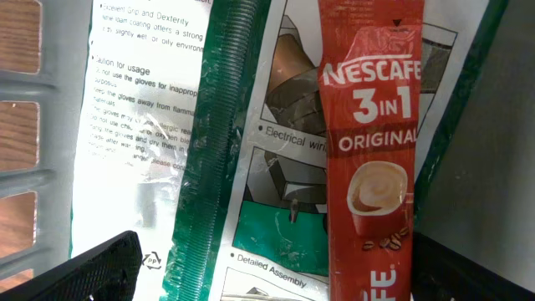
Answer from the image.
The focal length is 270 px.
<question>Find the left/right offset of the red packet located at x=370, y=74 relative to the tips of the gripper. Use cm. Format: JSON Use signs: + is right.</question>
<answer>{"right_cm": 2.8}</answer>
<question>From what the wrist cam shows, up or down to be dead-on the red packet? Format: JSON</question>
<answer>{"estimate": "up"}</answer>
